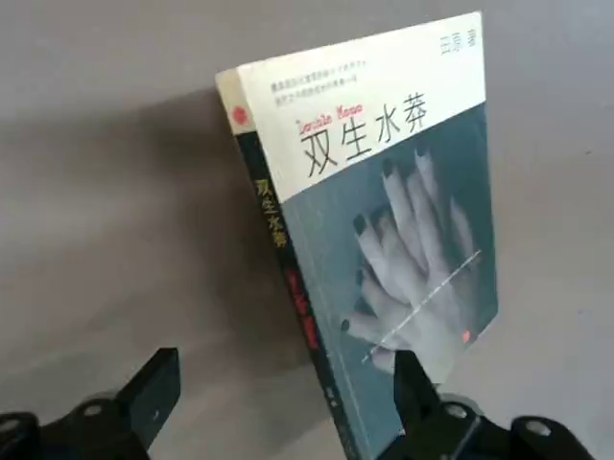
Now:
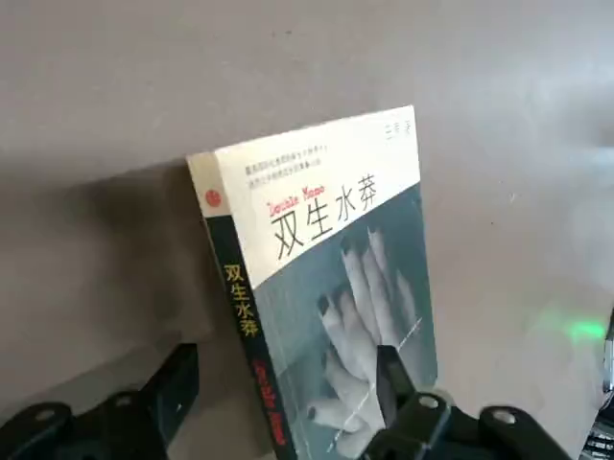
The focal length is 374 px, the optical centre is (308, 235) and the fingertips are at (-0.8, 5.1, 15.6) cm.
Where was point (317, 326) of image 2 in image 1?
[352, 244]
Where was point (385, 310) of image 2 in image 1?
[433, 236]
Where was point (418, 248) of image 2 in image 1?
[479, 176]
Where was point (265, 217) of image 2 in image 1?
[294, 134]
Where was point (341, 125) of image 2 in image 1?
[384, 38]
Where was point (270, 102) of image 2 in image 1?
[312, 19]
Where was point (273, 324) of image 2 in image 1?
[303, 237]
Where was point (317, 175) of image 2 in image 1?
[353, 93]
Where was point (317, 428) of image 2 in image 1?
[351, 340]
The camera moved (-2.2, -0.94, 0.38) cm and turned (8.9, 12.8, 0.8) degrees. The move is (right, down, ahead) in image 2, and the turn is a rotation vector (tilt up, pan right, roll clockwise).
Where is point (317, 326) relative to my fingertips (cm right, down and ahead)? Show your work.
In image 1: (352, 244)
Lens distortion: small
Without the rotation = (352, 244) rotated by (-8.9, -12.8, -0.8) degrees = (268, 303)
Shift in x = 268 - 317 = -49 px
Pixels from centre = 268 - 308 = -40 px
Depth = (focal length * move right - pixels from centre * move ahead) / shift = (374 * (-2.2) - (-40) * 0.38) / (-49) = (-822.8 - (-15.2)) / (-49) = -807.6 / (-49) = 16.5 cm
Right of the camera = (x - centre x) * depth / focal length = (317 - 308) * 16.5 / 374 = 0.4 cm
Down from the camera = (y - centre y) * depth / focal length = (326 - 235) * 16.5 / 374 = 4.0 cm
From the fingertips = (right, down, depth) - fingertips = (0.4, 4.0, 16.5) - (-0.8, 5.1, 15.6) = (1.2, -1.1, 0.9) cm
Between the fingers? maybe
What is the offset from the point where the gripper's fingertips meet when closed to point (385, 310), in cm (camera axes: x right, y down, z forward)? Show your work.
In image 1: (433, 236)
Lens distortion: small
Without the rotation = (433, 236) rotated by (-8.9, -12.8, -0.8) degrees = (346, 292)
Shift in x = 346 - 385 = -39 px
Pixels from centre = 346 - 308 = 38 px
Depth = (focal length * move right - pixels from centre * move ahead) / shift = (374 * (-2.2) - 38 * 0.38) / (-39) = (-822.8 - 14.44) / (-39) = -837.24 / (-39) = 21.5 cm
Right of the camera = (x - centre x) * depth / focal length = (385 - 308) * 21.5 / 374 = 4.4 cm
Down from the camera = (y - centre y) * depth / focal length = (310 - 235) * 21.5 / 374 = 4.3 cm
From the fingertips = (right, down, depth) - fingertips = (4.4, 4.3, 21.5) - (-0.8, 5.1, 15.6) = (5.2, -0.8, 5.9) cm
Between the fingers? no
